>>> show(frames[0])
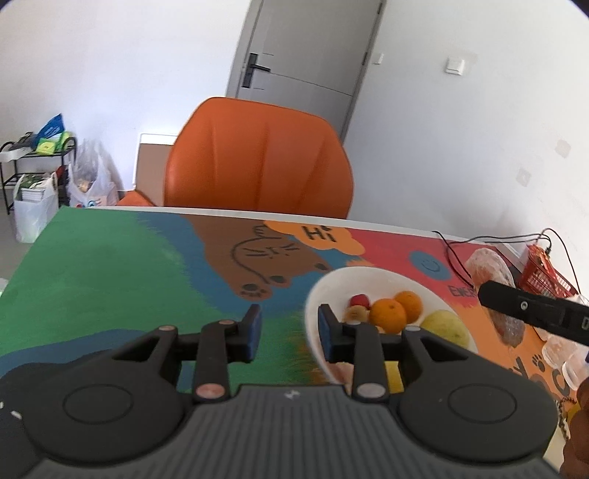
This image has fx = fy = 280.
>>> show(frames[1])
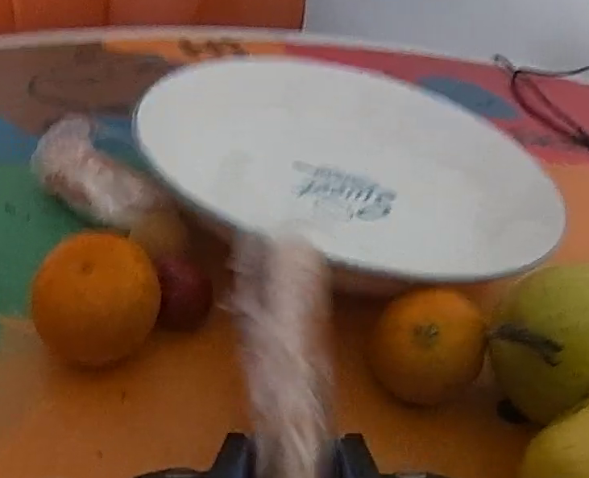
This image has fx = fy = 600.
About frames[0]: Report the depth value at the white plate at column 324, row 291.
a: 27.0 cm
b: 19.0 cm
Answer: a: 27.0 cm
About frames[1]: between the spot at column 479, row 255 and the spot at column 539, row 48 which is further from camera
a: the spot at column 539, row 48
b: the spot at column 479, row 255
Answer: a: the spot at column 539, row 48
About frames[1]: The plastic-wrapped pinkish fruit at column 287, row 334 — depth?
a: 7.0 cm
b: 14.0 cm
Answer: b: 14.0 cm
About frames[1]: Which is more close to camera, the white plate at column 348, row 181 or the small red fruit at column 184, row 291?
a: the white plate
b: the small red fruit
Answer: b: the small red fruit
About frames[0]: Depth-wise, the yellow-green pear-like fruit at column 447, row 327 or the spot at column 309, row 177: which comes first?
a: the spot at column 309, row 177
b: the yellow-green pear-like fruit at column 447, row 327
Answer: b: the yellow-green pear-like fruit at column 447, row 327
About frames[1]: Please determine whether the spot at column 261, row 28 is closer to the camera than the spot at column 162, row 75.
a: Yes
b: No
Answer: b: No
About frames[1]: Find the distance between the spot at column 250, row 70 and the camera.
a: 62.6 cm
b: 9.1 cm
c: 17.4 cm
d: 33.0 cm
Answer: d: 33.0 cm
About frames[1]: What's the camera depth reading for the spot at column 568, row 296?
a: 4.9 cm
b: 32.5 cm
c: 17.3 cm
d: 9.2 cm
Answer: c: 17.3 cm
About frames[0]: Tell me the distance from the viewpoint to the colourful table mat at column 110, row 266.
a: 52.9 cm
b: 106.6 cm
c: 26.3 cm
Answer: c: 26.3 cm
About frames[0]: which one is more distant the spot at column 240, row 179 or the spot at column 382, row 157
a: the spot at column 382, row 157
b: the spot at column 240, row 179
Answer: a: the spot at column 382, row 157
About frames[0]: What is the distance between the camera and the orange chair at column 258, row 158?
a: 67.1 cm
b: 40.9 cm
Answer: a: 67.1 cm
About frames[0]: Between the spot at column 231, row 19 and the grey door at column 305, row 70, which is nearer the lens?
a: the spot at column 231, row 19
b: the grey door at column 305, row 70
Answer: a: the spot at column 231, row 19
